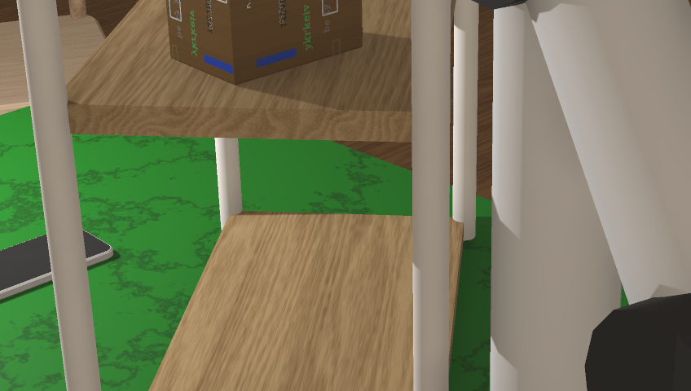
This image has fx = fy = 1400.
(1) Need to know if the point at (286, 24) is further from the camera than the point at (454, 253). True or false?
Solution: false
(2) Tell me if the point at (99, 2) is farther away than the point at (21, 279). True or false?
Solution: true
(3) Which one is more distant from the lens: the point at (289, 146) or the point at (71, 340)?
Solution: point at (289, 146)
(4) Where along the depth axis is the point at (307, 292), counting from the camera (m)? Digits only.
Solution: 1.143
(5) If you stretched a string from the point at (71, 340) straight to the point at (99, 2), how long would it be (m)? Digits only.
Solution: 3.369
